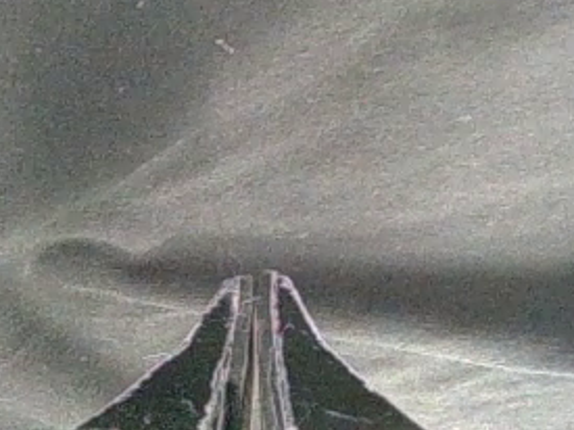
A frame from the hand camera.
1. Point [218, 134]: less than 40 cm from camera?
Yes
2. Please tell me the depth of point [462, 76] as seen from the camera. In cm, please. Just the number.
16.6
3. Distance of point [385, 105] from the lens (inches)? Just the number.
6.6
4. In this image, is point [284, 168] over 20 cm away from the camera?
No
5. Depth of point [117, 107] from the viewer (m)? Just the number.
0.149
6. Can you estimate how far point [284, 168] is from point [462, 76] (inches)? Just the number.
1.6
